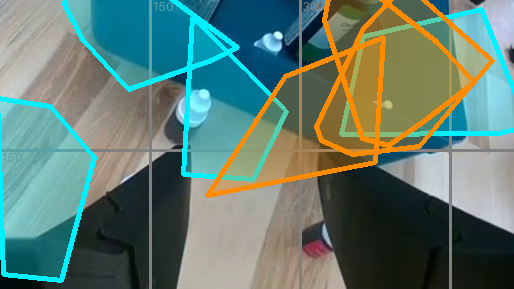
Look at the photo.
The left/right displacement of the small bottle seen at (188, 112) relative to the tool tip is 0.029 meters left.
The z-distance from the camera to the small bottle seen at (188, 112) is 0.237 meters.
